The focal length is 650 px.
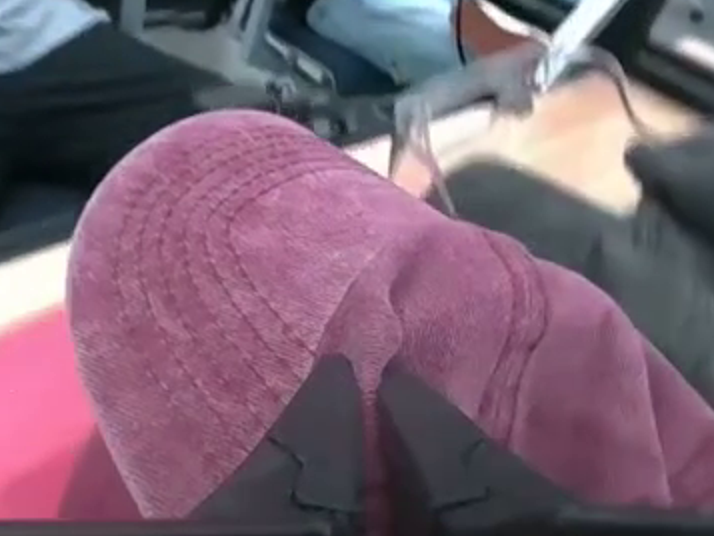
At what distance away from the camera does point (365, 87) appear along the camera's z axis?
5.144 ft

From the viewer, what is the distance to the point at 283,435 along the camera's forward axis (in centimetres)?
7.4

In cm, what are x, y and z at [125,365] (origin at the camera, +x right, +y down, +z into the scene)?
(-4.4, 1.8, 11.8)

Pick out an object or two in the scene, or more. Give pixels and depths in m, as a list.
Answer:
- maroon fabric (257, 271): 0.120 m

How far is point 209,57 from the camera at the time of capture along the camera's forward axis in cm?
183.2

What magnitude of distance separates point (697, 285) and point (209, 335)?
0.608 feet

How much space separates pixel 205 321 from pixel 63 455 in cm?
16.1

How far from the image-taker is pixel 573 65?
61.0 cm

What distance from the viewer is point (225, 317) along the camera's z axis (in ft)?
0.379

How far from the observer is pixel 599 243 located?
239 millimetres

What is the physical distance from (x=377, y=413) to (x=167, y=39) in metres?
1.964

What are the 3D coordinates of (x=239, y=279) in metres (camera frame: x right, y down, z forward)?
(-0.022, 0.002, 0.119)

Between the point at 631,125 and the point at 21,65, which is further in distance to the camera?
the point at 21,65

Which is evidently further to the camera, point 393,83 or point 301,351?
point 393,83

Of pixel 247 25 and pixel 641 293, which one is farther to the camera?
pixel 247 25

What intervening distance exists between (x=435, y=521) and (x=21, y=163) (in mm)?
746

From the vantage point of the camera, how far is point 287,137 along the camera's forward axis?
153 millimetres

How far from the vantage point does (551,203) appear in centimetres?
30.9
